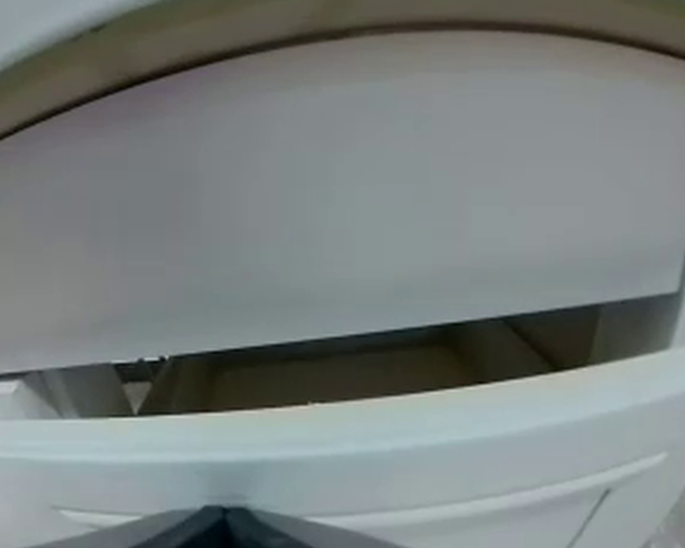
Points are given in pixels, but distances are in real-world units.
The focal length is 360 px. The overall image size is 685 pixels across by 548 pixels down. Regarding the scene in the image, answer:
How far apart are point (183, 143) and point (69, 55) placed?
39mm

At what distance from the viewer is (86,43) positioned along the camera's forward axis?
61 millimetres

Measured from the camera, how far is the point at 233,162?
0.330ft

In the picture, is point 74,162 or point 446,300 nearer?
point 74,162

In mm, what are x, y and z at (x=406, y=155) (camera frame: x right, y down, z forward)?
(19, -35, 108)

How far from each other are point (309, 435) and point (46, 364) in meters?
0.113

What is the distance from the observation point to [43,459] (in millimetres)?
84

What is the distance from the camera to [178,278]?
0.358 feet

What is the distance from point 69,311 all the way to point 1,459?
0.065m

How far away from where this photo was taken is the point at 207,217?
10.4 cm

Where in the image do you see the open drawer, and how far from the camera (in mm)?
[432, 432], 106 mm

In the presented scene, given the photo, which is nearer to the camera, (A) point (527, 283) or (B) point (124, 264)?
(B) point (124, 264)

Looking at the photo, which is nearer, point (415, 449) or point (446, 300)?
point (415, 449)

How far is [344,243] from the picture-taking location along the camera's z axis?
114 millimetres

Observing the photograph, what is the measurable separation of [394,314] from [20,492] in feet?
0.528

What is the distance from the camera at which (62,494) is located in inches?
3.47

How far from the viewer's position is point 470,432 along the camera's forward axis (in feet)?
0.353

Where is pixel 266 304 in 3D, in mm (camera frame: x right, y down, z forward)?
(-25, 10, 117)
